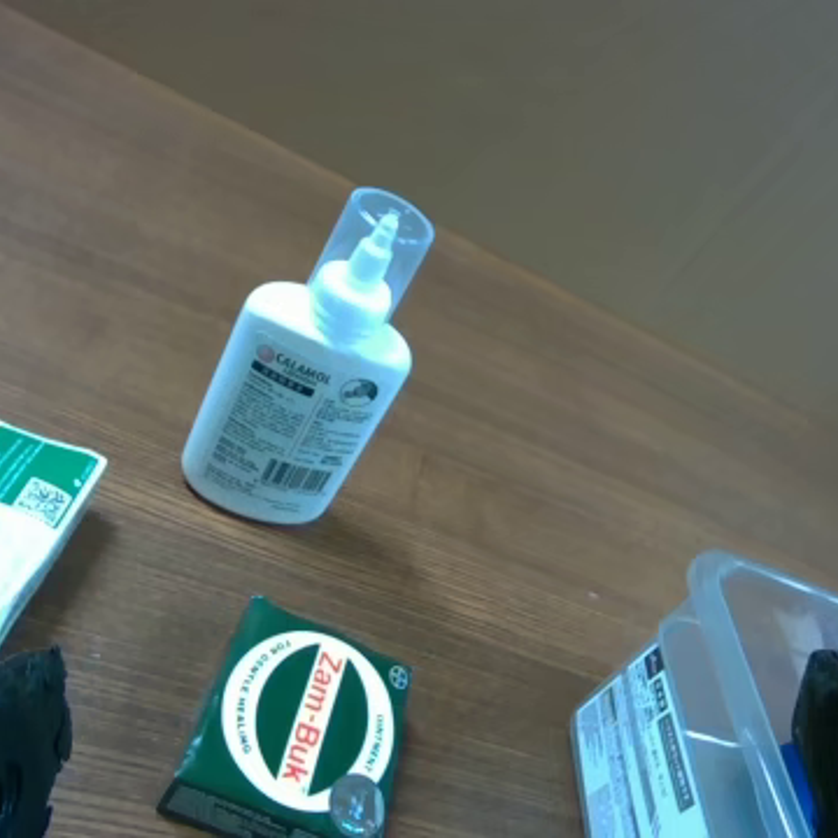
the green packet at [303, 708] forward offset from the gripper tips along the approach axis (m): 0.099
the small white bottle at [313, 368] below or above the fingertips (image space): above
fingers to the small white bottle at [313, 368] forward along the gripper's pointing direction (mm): 170
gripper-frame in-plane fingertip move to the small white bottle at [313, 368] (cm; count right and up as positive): (-4.3, -2.6)
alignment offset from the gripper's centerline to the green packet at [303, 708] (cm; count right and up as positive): (-4.1, -10.9)
